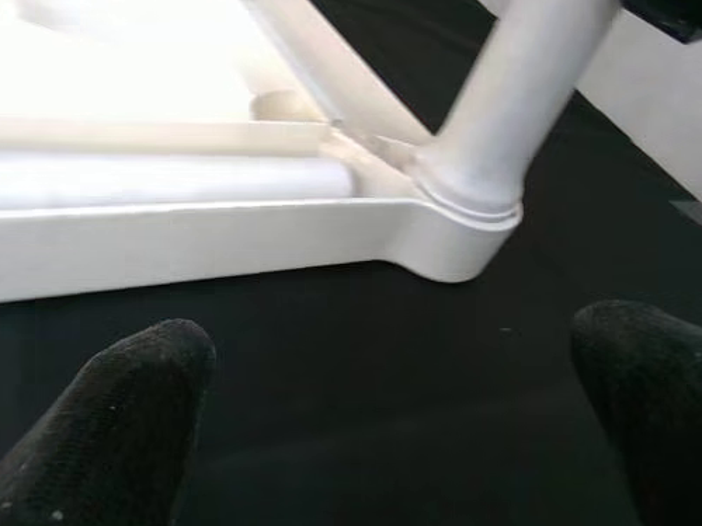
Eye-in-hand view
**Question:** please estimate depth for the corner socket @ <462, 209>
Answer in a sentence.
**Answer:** The camera sees the corner socket @ <462, 209> at a depth of 25 cm.

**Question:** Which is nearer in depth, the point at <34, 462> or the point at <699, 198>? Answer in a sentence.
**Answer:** For the point at <34, 462> versus the point at <699, 198>, closer to the camera is the point at <34, 462>.

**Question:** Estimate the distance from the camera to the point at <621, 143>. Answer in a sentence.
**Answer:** The distance from the camera to the point at <621, 143> is 51 cm.

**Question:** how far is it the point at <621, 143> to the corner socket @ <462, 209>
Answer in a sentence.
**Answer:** The point at <621, 143> and the corner socket @ <462, 209> sit about 34 cm from each other.

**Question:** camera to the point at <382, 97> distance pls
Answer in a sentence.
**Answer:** The point at <382, 97> appears at a camera distance of 32 cm.

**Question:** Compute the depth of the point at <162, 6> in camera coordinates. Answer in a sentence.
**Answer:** The camera depth at the point at <162, 6> is 32 cm.

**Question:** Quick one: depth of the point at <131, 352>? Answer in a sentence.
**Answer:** The point at <131, 352> is at a depth of 8 cm.

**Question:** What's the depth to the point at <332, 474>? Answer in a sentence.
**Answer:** The point at <332, 474> is at a depth of 19 cm.

